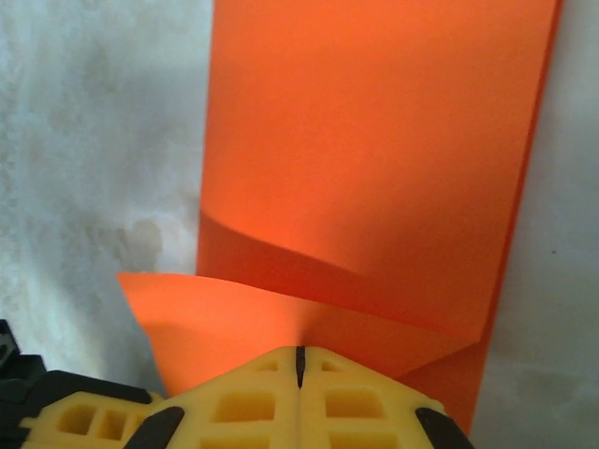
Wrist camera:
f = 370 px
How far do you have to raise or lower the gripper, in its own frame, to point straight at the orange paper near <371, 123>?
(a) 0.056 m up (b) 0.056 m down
(a)

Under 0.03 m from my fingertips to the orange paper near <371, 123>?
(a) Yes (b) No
(b)

